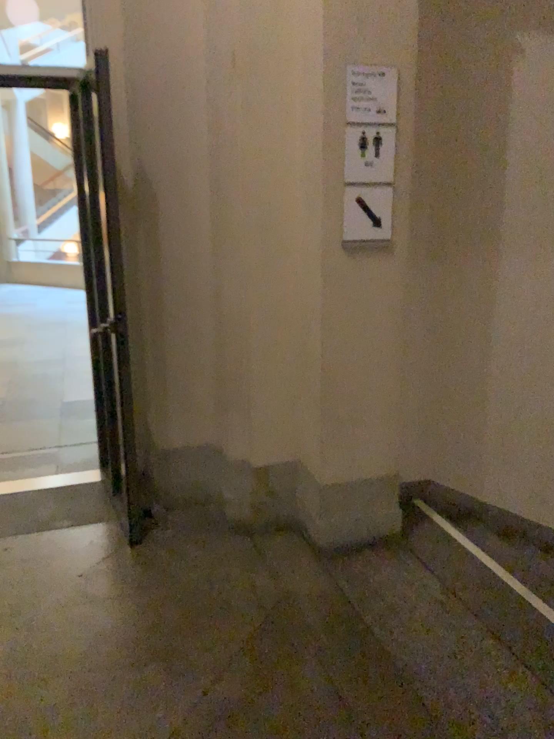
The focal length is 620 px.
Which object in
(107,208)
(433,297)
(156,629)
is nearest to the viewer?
(156,629)

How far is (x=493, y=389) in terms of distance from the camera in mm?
3359

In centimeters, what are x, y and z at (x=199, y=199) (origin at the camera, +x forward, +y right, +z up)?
(291, -37, 79)

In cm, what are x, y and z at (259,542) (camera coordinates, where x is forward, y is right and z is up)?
(289, -9, -82)

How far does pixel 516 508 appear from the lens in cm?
358

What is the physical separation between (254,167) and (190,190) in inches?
16.0

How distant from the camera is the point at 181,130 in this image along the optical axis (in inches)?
110

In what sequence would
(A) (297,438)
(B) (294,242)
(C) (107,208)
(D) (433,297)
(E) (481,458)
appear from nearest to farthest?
(C) (107,208), (B) (294,242), (A) (297,438), (D) (433,297), (E) (481,458)

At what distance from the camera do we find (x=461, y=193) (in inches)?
118

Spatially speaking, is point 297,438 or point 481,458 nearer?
point 297,438

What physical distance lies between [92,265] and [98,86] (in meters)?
0.69

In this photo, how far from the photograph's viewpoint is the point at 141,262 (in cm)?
289

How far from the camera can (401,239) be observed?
289 centimetres

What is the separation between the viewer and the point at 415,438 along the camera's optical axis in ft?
10.7

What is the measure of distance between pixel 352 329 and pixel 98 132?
4.19 feet

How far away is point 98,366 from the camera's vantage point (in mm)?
2889

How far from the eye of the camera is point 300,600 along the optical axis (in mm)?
2463

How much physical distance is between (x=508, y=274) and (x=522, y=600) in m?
1.60

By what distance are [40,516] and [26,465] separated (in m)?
0.72

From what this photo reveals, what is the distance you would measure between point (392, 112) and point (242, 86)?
0.63 m

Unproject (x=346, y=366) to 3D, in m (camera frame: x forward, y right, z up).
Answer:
(2.62, 0.29, 0.00)

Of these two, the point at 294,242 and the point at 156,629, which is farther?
the point at 294,242

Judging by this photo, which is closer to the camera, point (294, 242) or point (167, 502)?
point (294, 242)
